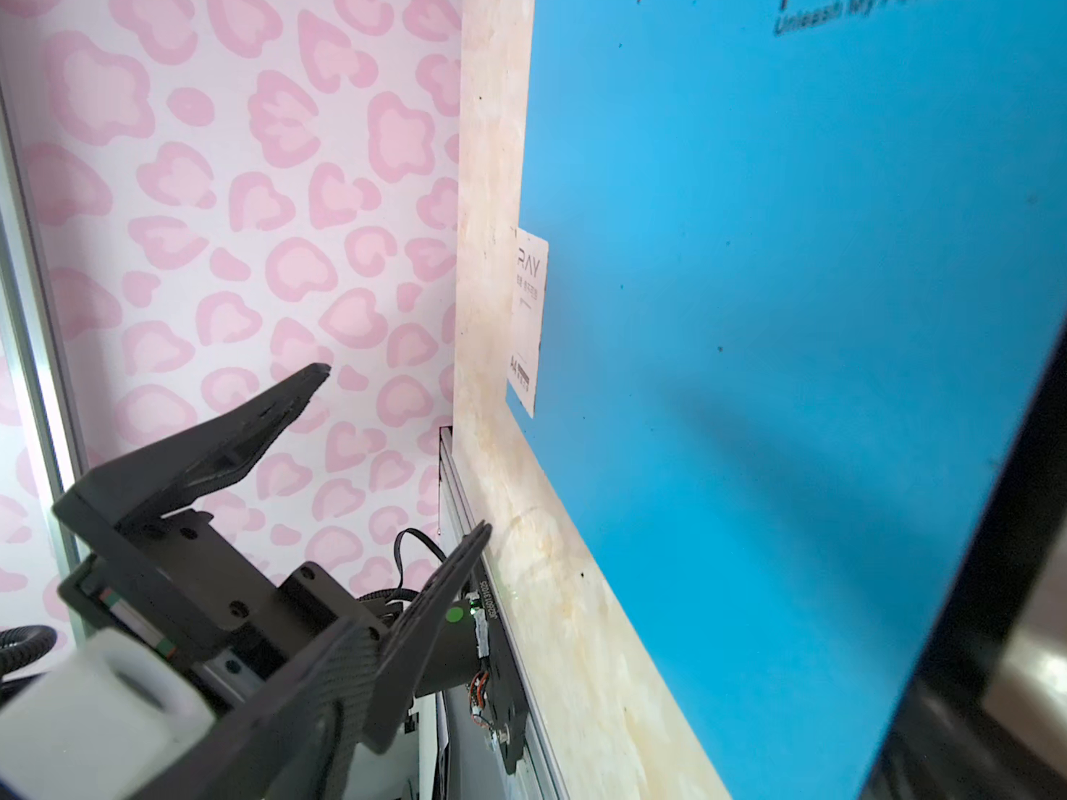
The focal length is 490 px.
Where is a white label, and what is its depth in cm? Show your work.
Position in the image: (532, 249)
Edges: (521, 404), (533, 234)
Size in the image = √((533 − 521)² + (404 − 234)²) = 170 px
Actual size ≈ 8.3 cm
Distance from the camera = focal length × actual size / size in the image = 490 × 8.3 / 170 = 23.9 cm
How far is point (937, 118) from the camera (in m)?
0.07
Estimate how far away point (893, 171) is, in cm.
8.0
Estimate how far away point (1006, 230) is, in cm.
6.6
